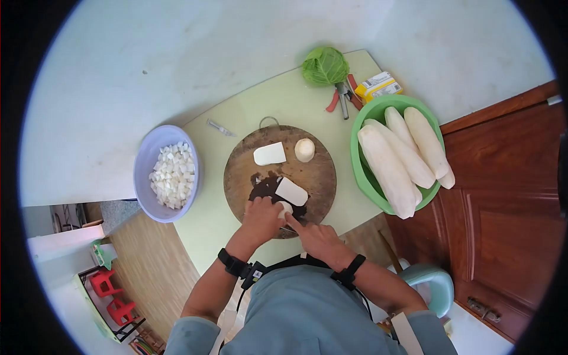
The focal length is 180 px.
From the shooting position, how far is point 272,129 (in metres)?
0.526

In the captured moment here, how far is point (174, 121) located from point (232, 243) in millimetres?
464

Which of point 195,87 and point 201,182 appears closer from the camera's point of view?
point 195,87

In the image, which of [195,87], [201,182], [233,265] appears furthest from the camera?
[201,182]

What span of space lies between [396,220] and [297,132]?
96.3cm

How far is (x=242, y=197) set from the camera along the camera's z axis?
51.8 centimetres

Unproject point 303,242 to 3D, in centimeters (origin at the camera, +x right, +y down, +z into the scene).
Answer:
(1.8, 16.2, 42.3)

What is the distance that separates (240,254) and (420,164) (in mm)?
463

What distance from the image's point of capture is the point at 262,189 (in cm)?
52.2

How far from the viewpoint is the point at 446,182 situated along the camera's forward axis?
1.254ft

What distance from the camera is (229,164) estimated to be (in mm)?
523

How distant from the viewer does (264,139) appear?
0.528 meters

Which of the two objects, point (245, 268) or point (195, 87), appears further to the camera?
point (195, 87)

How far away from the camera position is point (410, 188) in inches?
14.98

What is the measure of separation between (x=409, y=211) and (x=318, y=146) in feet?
1.021

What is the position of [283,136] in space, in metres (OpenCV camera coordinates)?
(-0.037, -0.114, 0.524)

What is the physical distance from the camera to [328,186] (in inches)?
20.52

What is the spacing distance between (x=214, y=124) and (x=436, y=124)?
729mm

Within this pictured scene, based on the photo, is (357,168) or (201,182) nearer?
(357,168)

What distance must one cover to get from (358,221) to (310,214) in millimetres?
167

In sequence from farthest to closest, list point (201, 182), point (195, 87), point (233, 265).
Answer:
point (201, 182) → point (195, 87) → point (233, 265)

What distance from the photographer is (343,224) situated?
1.767ft

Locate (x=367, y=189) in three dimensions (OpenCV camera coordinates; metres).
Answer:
(0.179, 0.036, 0.437)
